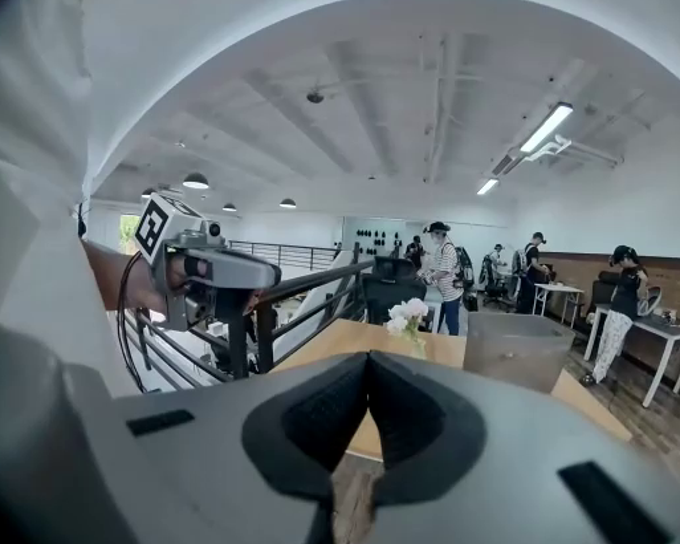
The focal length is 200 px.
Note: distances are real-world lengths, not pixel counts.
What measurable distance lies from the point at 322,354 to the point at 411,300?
1.482ft

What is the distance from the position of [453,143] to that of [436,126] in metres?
0.915

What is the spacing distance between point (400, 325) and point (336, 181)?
6.103 metres

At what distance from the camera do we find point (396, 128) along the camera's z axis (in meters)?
3.191

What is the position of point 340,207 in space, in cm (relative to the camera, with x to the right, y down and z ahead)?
(-2.7, -196.7, 595.6)

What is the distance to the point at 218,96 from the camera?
7.903 ft

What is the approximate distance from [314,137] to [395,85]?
89.62 inches

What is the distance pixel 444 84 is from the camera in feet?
5.484

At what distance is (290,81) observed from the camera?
2192mm

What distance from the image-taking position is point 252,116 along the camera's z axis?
122.35 inches

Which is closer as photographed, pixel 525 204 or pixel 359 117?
pixel 359 117

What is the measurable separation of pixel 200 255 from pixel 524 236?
6232 millimetres

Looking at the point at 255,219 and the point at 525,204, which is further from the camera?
the point at 255,219

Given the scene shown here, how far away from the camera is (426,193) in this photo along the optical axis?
5.212m

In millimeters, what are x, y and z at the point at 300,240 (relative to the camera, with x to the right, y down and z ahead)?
(-1268, -972, 6292)

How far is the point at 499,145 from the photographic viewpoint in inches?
102.00

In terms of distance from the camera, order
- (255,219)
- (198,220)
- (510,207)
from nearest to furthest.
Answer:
(198,220) < (510,207) < (255,219)

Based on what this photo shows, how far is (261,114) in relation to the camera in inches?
121.23

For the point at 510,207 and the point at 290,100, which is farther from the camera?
the point at 510,207

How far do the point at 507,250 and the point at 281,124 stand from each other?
656.7 centimetres

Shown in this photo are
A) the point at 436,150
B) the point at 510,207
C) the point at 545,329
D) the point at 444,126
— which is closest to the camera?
the point at 545,329

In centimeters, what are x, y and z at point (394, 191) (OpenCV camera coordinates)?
(157.8, -238.4, 548.6)

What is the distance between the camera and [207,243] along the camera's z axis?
0.806 feet
